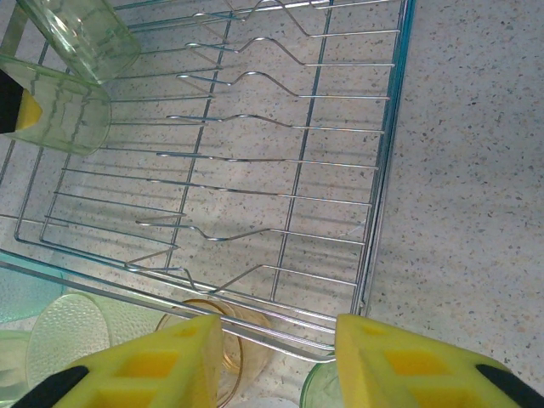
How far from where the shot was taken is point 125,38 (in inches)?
14.72

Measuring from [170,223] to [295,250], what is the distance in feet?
0.465

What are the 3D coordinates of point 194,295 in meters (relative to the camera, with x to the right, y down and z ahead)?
(-0.076, 0.084, 0.319)

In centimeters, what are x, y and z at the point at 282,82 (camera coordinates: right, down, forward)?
(1.0, -12.6, 33.7)

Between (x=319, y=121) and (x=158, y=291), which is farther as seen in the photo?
(x=158, y=291)

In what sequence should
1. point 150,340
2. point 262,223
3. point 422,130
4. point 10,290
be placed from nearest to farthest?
point 150,340 < point 422,130 < point 262,223 < point 10,290

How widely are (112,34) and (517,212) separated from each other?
416mm

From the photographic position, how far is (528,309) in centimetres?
22.1

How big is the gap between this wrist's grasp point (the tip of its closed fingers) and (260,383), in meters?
0.216

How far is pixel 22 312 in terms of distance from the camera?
0.343 m

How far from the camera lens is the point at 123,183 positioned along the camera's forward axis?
0.390 metres

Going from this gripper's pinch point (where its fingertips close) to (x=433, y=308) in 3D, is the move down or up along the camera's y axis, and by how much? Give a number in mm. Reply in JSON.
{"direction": "down", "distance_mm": 40}

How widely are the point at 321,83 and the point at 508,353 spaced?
263mm

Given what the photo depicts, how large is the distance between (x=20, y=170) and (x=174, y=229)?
300 millimetres

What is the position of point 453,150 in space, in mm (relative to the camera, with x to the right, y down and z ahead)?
(143, -45, 261)

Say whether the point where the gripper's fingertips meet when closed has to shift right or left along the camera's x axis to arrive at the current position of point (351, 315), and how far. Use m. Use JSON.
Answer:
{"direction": "right", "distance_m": 0.019}

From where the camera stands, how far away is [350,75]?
1.018ft

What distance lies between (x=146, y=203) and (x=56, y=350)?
17.9 cm

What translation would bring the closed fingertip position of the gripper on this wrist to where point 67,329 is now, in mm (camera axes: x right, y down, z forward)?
(-139, 47, 127)

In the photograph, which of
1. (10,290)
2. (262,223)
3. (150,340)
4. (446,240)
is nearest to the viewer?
(150,340)

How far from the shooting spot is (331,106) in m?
0.310

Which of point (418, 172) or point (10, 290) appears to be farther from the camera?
point (10, 290)

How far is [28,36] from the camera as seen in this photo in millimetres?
549

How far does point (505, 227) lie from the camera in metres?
0.237

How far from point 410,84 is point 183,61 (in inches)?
10.33

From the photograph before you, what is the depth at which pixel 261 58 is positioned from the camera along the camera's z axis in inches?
13.96
